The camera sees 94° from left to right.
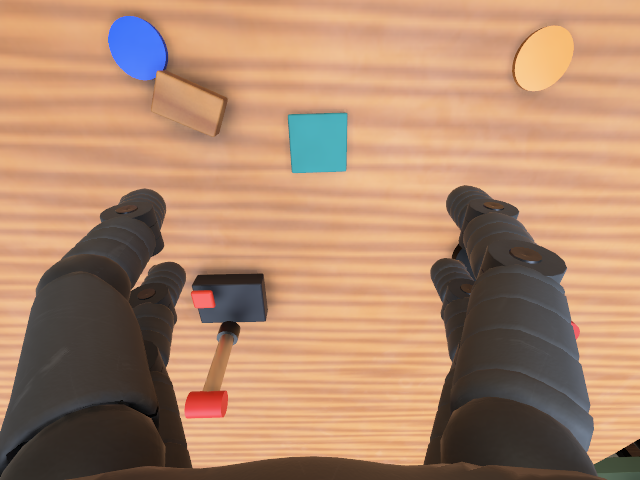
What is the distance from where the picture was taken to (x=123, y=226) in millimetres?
92

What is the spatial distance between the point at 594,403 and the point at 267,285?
23.90 inches

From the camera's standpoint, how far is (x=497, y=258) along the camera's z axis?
0.075 metres

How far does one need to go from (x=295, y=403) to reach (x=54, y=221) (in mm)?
417

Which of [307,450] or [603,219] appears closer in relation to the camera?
[603,219]

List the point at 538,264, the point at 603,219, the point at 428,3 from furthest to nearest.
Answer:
the point at 603,219 → the point at 428,3 → the point at 538,264

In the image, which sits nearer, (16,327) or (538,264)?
(538,264)

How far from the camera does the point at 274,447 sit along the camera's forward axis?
0.561 metres

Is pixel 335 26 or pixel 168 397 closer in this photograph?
pixel 168 397

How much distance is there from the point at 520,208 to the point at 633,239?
15.6 centimetres

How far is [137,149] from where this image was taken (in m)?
0.286

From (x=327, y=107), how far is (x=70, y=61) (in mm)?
218

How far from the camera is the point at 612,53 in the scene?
25.8cm

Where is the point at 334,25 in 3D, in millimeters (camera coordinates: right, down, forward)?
(12, -174, 243)

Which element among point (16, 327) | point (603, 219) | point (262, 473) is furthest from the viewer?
point (16, 327)

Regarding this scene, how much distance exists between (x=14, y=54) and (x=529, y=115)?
451 millimetres

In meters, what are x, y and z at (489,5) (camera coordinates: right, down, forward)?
(0.136, -0.188, 0.239)

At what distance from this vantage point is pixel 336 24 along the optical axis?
9.54 inches

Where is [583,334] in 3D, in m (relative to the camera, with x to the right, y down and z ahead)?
(0.381, 0.137, 0.432)

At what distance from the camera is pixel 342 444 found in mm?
563

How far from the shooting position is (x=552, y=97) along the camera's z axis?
0.274m

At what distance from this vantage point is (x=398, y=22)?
0.243 metres

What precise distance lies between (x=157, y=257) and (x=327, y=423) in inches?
15.98
